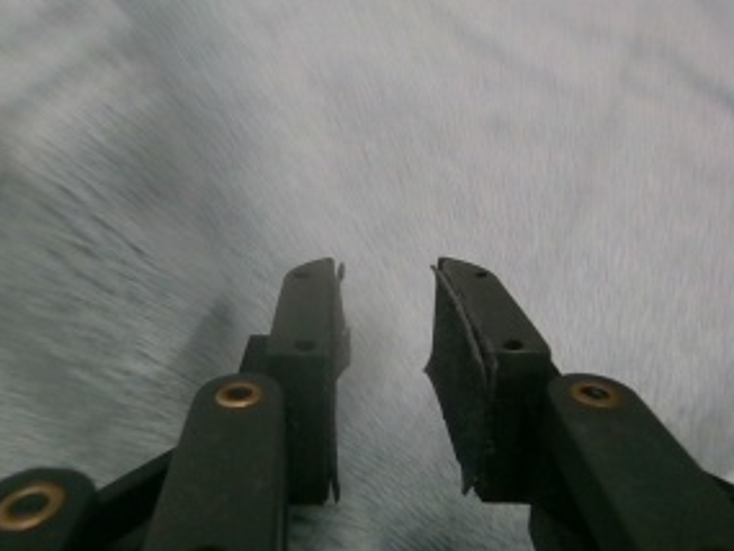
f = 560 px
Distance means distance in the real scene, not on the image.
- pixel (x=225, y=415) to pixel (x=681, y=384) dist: 0.18 m.
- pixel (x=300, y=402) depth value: 0.07 m.
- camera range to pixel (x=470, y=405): 0.08 m.
